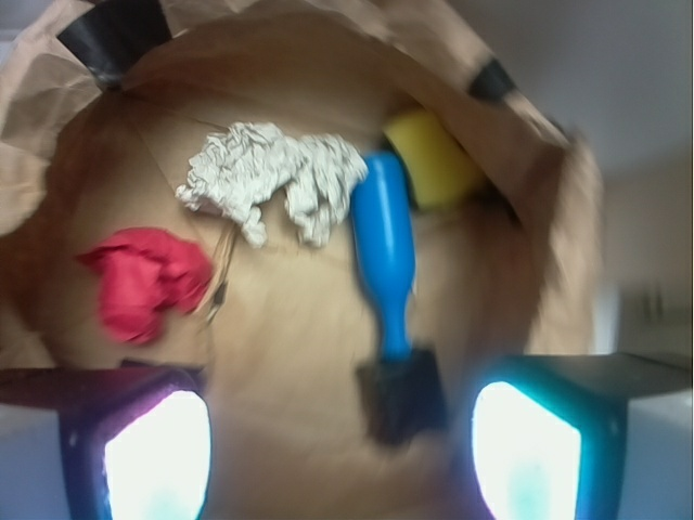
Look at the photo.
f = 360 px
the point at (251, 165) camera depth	19 cm
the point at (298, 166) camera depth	19 cm
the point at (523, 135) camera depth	14 cm
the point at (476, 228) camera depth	23 cm
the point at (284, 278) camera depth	21 cm
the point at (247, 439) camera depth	20 cm
